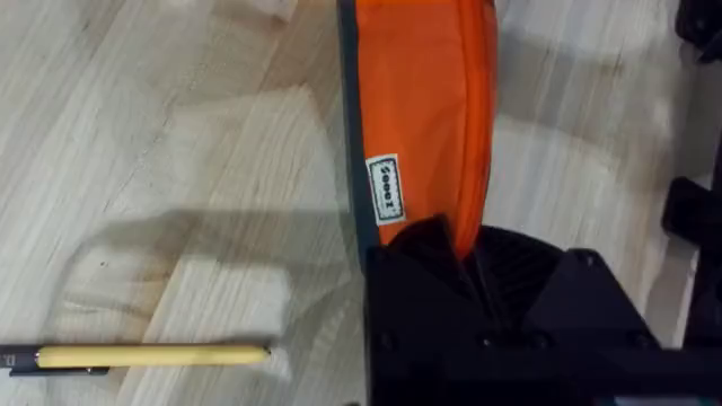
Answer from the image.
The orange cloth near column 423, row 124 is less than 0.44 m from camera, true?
yes

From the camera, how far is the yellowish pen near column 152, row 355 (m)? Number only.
0.22

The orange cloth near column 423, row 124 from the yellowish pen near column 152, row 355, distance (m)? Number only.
0.19

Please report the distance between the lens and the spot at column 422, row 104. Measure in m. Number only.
0.20

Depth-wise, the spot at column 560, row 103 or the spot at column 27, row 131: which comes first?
spot at column 27, row 131

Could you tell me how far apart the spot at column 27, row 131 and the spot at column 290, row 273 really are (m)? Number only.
0.17

